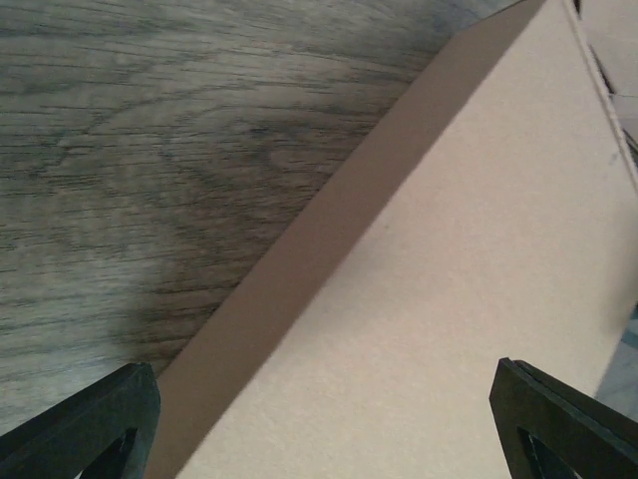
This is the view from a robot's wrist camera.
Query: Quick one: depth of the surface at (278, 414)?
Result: The camera is 12 centimeters from the surface at (278, 414).
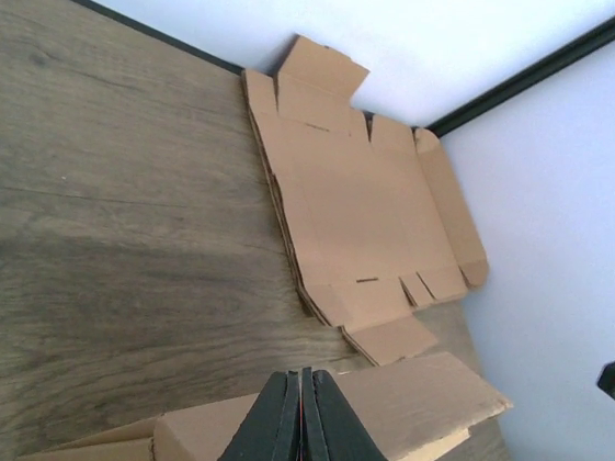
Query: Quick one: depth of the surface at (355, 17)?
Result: The camera is 61 centimeters from the surface at (355, 17).
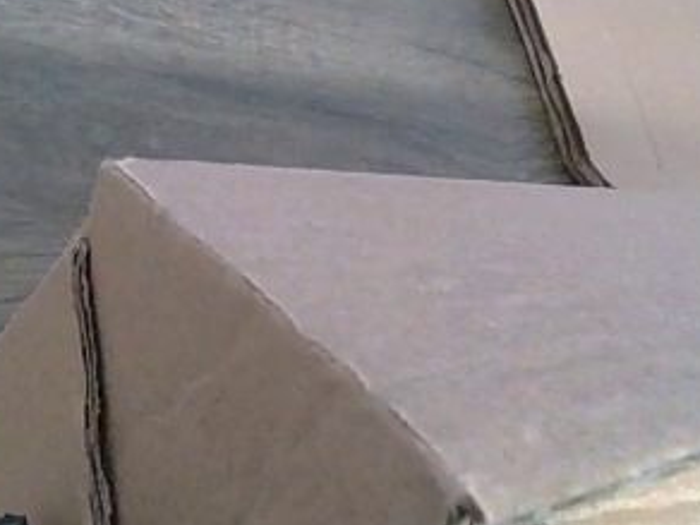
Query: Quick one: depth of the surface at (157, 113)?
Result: The camera is 33 centimeters from the surface at (157, 113).
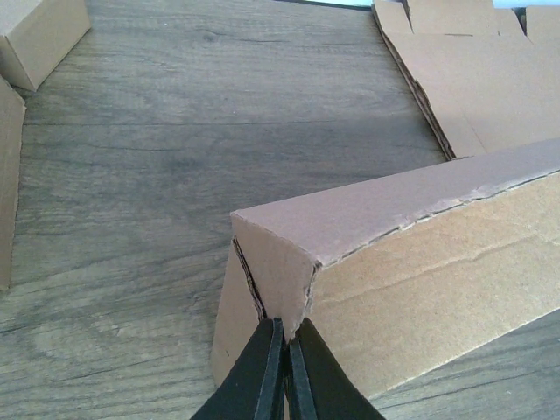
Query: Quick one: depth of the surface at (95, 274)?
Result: The camera is 27 centimeters from the surface at (95, 274).
